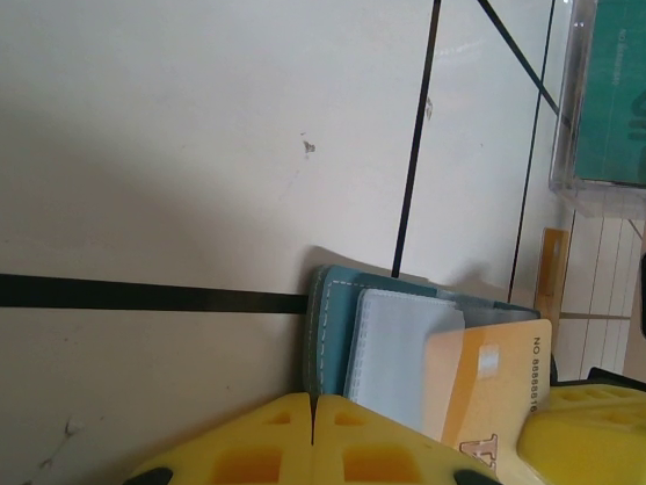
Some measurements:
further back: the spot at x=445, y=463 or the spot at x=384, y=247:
the spot at x=384, y=247
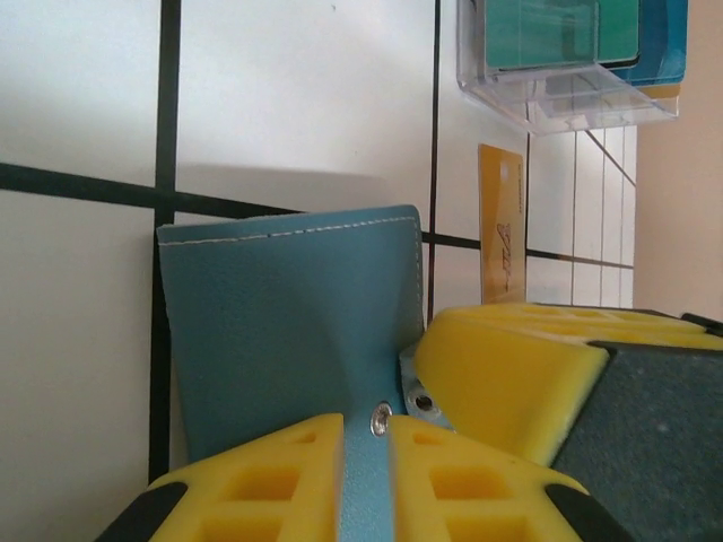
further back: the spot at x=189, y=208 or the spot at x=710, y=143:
the spot at x=710, y=143
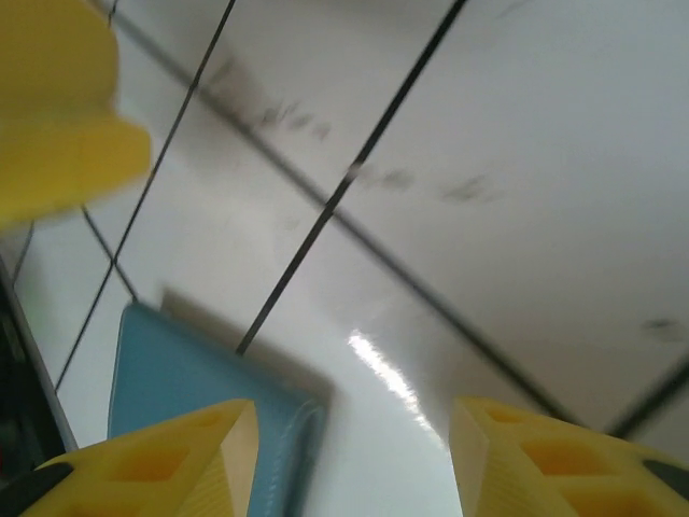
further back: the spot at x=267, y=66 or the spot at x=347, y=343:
the spot at x=267, y=66
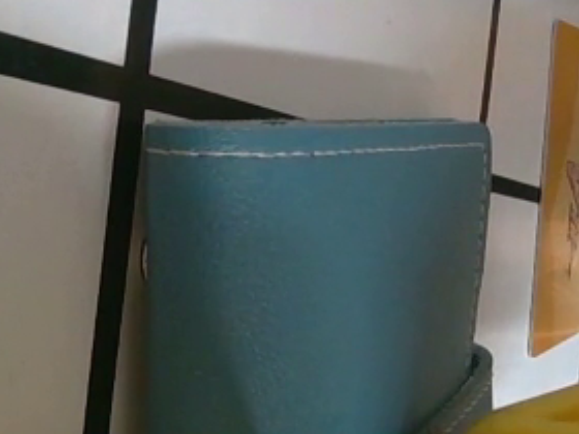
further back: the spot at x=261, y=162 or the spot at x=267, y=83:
the spot at x=267, y=83
